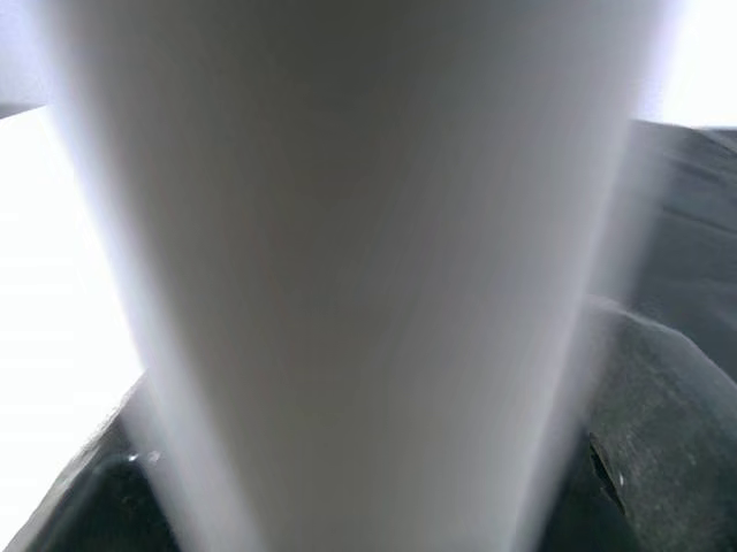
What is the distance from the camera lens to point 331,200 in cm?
5.1

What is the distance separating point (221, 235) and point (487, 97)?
3.6cm

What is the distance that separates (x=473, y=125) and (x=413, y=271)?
0.02m

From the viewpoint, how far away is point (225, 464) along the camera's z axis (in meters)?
0.06

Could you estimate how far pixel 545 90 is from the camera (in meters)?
0.08

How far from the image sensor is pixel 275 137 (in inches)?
1.95

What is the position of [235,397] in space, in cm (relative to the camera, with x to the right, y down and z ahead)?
(-1.7, 1.7, 6.1)

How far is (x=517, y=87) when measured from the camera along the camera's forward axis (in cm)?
6.7

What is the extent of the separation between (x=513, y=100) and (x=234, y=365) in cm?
5.2

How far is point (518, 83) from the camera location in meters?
0.07

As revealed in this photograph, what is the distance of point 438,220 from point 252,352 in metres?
0.03

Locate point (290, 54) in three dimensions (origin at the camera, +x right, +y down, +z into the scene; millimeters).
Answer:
(-7, -20, 44)

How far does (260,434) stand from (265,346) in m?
0.01

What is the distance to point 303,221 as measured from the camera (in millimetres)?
52

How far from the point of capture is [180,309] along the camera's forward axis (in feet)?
0.22

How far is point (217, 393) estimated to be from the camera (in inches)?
2.46

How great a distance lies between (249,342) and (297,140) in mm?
25

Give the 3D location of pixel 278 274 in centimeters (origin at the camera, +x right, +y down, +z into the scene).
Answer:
(-1.0, 0.0, 5.4)
